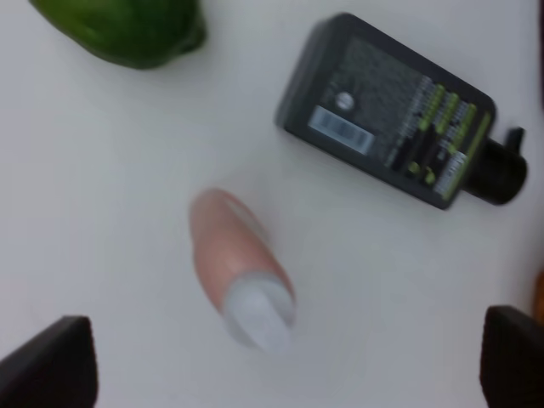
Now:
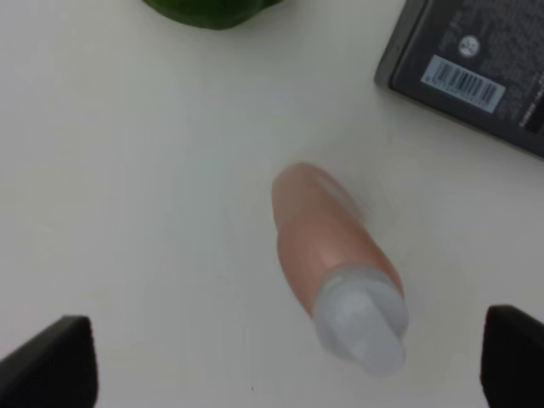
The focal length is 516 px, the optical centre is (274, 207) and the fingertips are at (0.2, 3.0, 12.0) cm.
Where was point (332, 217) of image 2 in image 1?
[237, 233]
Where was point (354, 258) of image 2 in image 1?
[254, 266]
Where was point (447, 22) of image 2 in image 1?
[327, 80]
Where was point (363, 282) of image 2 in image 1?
[260, 284]
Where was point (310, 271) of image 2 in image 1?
[219, 276]
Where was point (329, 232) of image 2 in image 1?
[234, 245]
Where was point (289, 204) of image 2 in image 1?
[202, 222]
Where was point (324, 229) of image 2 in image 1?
[230, 242]
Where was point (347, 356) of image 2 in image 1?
[250, 343]
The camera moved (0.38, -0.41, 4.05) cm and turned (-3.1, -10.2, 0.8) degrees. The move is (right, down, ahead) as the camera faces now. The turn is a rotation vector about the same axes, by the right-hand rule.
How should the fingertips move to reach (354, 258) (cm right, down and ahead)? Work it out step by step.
In image 1: (254, 266)
Lens distortion: small
Without the rotation = (254, 266) rotated by (3.1, 10.2, -0.8) degrees = (347, 238)
Shift in y = 238 − 258 = -20 px
Pixels from centre = 238 − 207 = 31 px
Depth = (focal length × move down − pixels from centre × move ahead) / shift = (516 × (-0.41) − 31 × 4.05) / (-20) = (-211.56 − 125.55) / (-20) = -337.11 / (-20) = 16.9 cm
Right of the camera = (x − centre x) × depth / focal length = (354 − 274) × 16.9 / 516 = 2.6 cm
Down from the camera = (y − centre y) × depth / focal length = (258 − 207) × 16.9 / 516 = 1.7 cm
From the fingertips = (right, down, depth) − fingertips = (2.6, 1.7, 16.9) − (0.2, 3.0, 12.0) = (2.4, -1.3, 4.9) cm
Between the fingers? no
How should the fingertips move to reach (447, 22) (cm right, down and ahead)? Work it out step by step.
In image 1: (327, 80)
Lens distortion: small, but there's too little parallax to triangulate reliably
Estimated depth ≈ 20.3 cm
Right of the camera = (x − centre x) × depth / focal length = (447 − 274) × 20.3 / 516 = 6.8 cm
Down from the camera = (y − centre y) × depth / focal length = (22 − 207) × 20.3 / 516 = -7.3 cm
From the fingertips = (right, down, depth) − fingertips = (6.8, -7.3, 20.3) − (0.2, 3.0, 12.0) = (6.6, -10.3, 8.3) cm
Between the fingers? no
